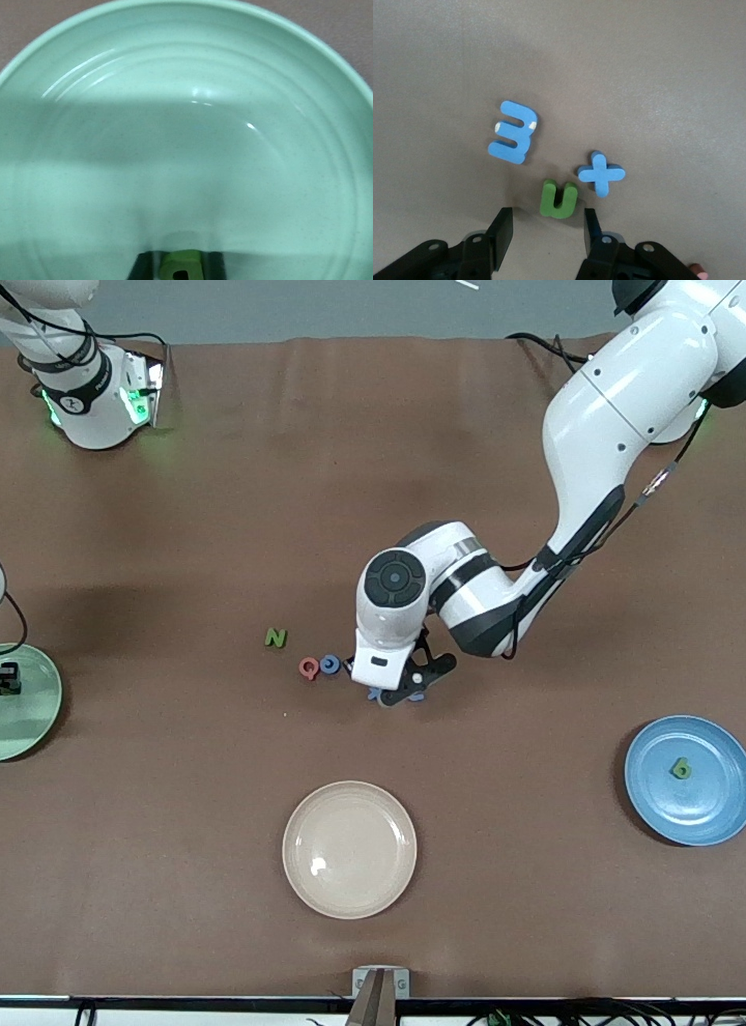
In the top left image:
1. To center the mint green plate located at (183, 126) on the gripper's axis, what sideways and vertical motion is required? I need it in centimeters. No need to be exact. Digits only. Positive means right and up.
(0, 8)
